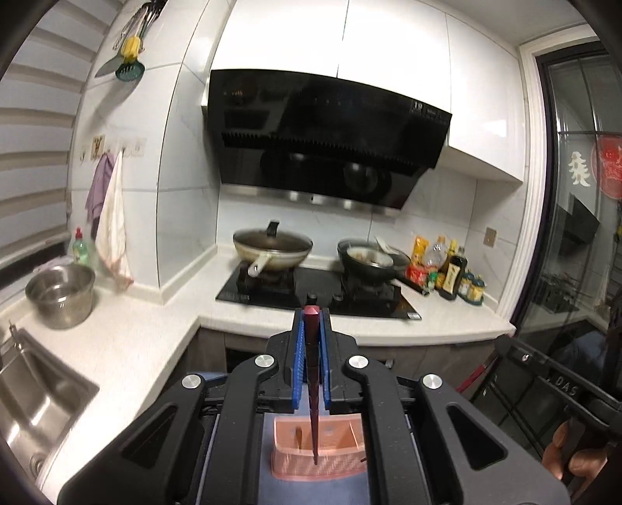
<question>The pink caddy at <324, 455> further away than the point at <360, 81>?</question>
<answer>no</answer>
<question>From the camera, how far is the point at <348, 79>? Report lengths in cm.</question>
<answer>63.4 centimetres</answer>
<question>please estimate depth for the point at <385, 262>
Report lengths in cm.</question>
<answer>100.4 centimetres</answer>
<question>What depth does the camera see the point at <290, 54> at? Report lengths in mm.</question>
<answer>614 millimetres</answer>
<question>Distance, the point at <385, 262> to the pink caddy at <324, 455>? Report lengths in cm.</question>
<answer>85.5 centimetres</answer>
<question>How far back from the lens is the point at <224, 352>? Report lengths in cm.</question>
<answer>70.8 centimetres</answer>
